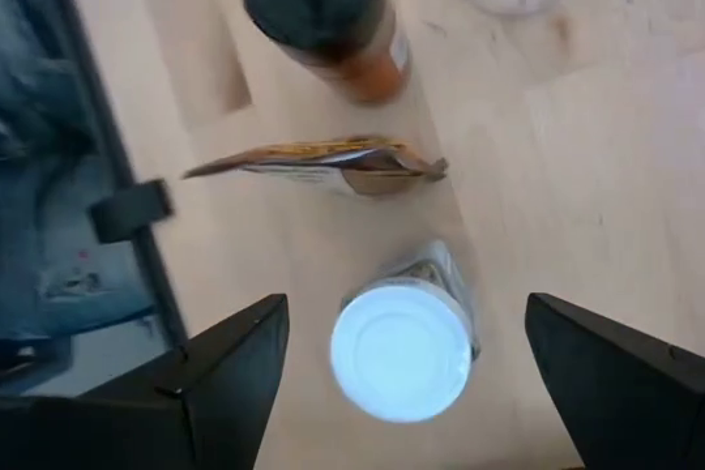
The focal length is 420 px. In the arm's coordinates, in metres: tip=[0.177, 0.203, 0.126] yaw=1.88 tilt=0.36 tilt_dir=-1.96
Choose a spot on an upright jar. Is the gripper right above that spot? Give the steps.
Upright jar: at (401, 351)
Spot straight below the gripper: (419, 289)
Error right in the picture: about -0.004 m
Error up in the picture: about -0.020 m
Picture right, in the arm's axes = (cos(yaw), sin(yaw)) = (cos(1.88), sin(1.88)) = (-0.304, 0.953)
Picture up, in the arm's axes = (-sin(yaw), cos(yaw)) = (-0.953, -0.304)
Move = error right * picture right + error up * picture up = -0.004 * (-0.304, 0.953) + (-0.020) * (-0.953, -0.304) = (0.020, 0.002) m
Target = tip + move = (0.177, 0.203) + (0.020, 0.002) = (0.197, 0.205) m
Length of the move = sqrt(0.020^2 + 0.002^2) = 0.02010 m
Lined up (within 0.02 m)? 0.02010 >= 0.02, so no
